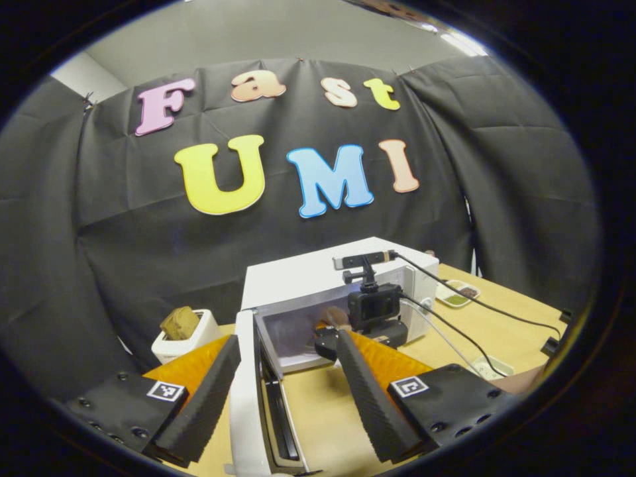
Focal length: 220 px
[request] Distance of the spot at pixel (188,268) from the lens? In mm, please. Reply in plain English.
[reply] Measured from the camera, the spot at pixel (188,268) is 640 millimetres away.
[request] What's the z-distance of the spot at pixel (127,230) from the camera? In mm, please. Reply in plain English.
[reply] From the look of it, the spot at pixel (127,230) is 528 millimetres from the camera.
[request] Of the spot at pixel (232,156) and the spot at pixel (248,340), which sits deeper in the scene? Reply in plain English.
[reply] When the spot at pixel (232,156) and the spot at pixel (248,340) are compared by camera distance, the farther is the spot at pixel (232,156).
